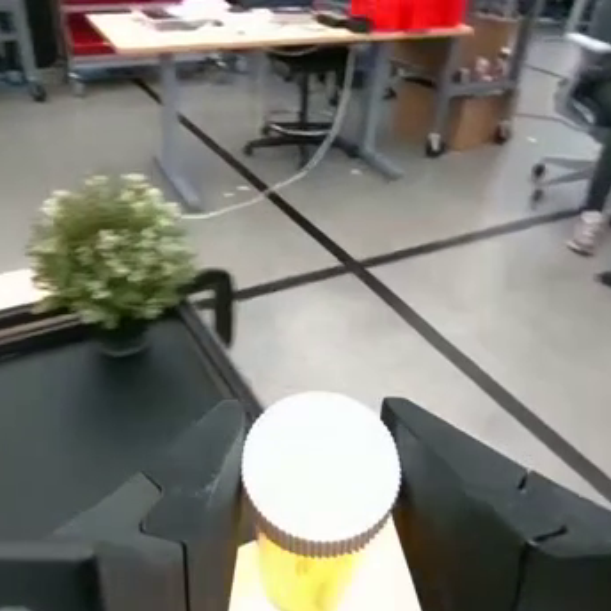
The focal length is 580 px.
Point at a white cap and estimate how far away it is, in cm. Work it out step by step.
Position in the image: (320, 471)
Endpoints: (321, 393), (321, 555)
Size in pixels = 555 - 393 = 162 px
True size ≈ 2.7 cm
Depth = focal length · true size / size in pixels = 580 · 2.7 / 162 = 9.7 cm
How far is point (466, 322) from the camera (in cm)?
219.6
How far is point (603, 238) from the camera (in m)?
2.733
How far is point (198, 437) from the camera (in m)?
0.086
